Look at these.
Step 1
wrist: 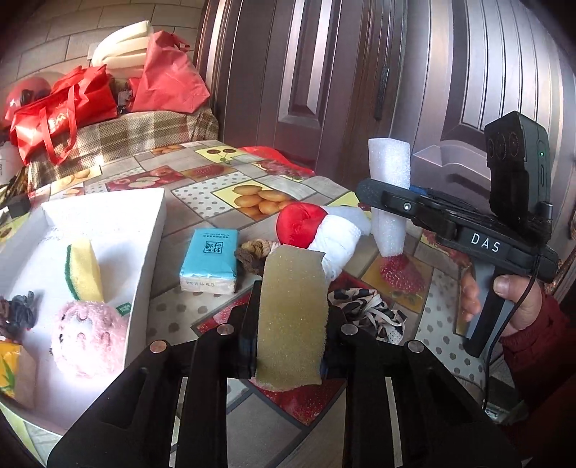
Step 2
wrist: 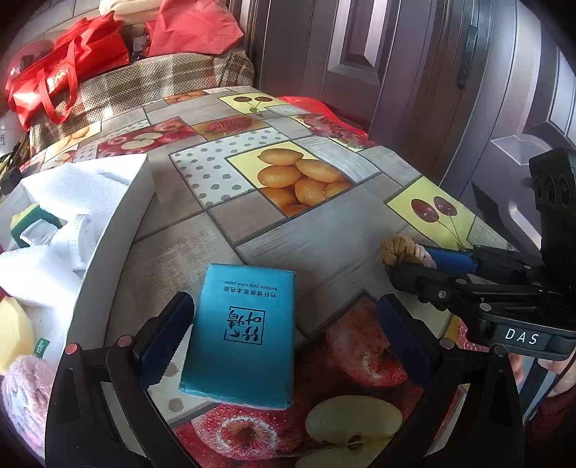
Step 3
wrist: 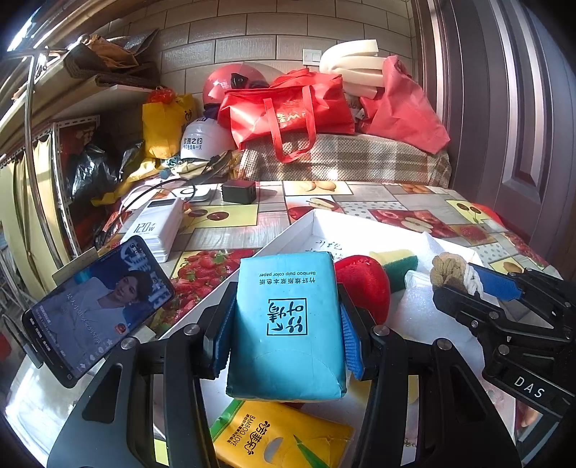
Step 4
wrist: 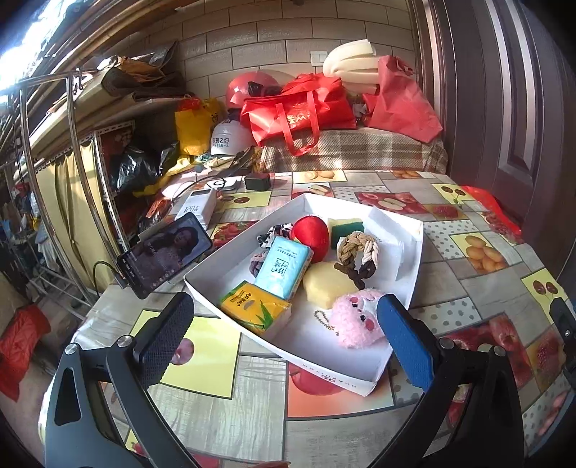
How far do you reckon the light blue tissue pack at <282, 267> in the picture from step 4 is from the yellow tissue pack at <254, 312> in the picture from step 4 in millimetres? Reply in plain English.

Estimated: 65 mm.

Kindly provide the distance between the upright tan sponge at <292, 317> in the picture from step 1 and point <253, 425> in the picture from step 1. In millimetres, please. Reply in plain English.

Straight line: 107 mm.

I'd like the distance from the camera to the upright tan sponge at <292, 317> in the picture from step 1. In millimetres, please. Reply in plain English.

That's 68 mm.

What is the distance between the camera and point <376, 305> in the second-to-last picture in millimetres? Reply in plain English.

Estimated at 138 mm.

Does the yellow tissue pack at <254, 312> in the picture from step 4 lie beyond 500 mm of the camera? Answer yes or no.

No

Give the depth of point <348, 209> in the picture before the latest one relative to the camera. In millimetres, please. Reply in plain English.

I'd estimate 411 mm.

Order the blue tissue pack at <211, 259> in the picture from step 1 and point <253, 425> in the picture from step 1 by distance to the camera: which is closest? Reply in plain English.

Point <253, 425> in the picture from step 1 is the nearer one.

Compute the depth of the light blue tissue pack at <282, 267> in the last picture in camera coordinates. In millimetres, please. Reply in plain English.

Approximately 263 mm.

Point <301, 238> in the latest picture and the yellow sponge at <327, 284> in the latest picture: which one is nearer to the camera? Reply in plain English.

The yellow sponge at <327, 284> in the latest picture is nearer.

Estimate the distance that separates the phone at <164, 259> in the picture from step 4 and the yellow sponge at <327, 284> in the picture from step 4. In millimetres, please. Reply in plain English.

It's about 244 mm.

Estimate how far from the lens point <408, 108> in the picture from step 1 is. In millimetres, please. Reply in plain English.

Depth: 469 mm.

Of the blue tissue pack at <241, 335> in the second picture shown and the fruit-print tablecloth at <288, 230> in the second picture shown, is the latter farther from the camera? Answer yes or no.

Yes

